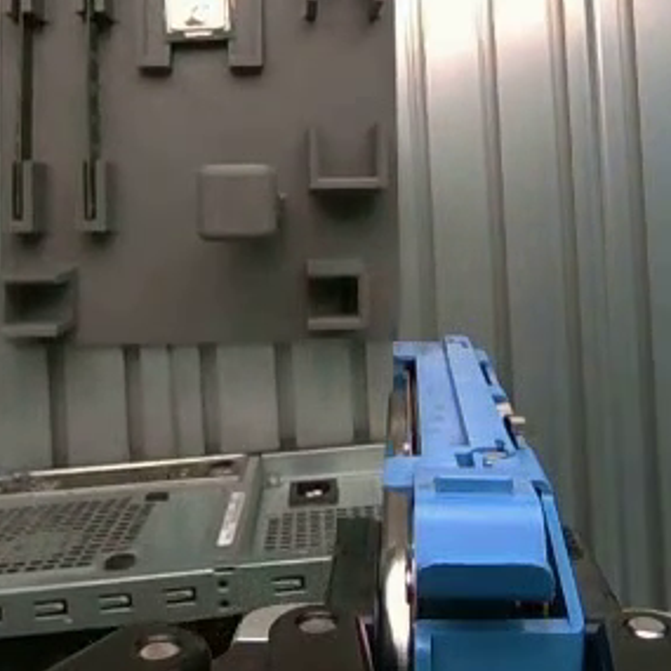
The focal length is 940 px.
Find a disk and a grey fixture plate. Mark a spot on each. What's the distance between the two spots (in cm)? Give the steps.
Disk: pixel (460, 530), depth ≈ 11.6 cm
Grey fixture plate: pixel (194, 135), depth ≈ 48.8 cm
Gap in the image plane ≈ 13.6 cm
Depth gap = 48.8 - 11.6 = 37.2 cm
Straight-line distance = sqrt(gap in the image plane^2 + depth gap^2) = sqrt(13.6^2 + 37.2^2) = 39.6 cm
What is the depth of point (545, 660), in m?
0.109
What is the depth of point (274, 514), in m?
0.426
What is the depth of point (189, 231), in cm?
48.7
